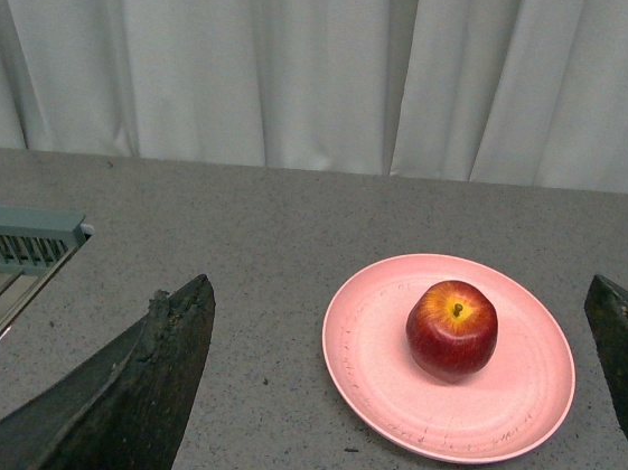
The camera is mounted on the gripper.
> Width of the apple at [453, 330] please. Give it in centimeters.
That'd be about 7.5 cm.
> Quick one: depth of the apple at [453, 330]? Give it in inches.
Roughly 14.4 in.
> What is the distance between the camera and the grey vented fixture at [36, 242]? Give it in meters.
Its depth is about 0.584 m.
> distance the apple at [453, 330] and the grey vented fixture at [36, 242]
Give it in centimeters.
That's roughly 54.9 cm.
